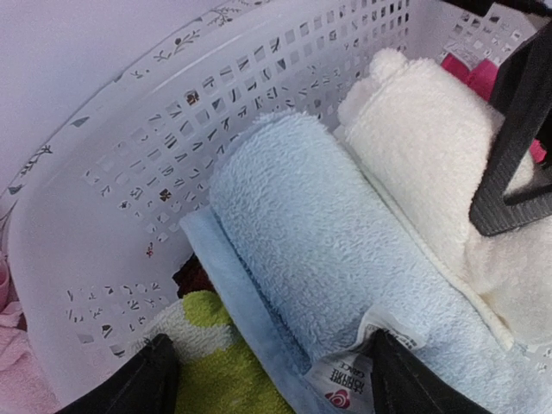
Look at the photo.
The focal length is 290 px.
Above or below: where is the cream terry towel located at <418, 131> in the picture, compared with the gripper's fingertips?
Above.
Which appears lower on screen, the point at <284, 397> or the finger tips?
The point at <284, 397>.
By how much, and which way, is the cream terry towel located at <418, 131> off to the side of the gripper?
1.9 inches to the right.
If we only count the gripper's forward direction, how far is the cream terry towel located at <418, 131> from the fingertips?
1.1 inches.
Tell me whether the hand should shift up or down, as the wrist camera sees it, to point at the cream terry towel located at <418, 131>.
Up.
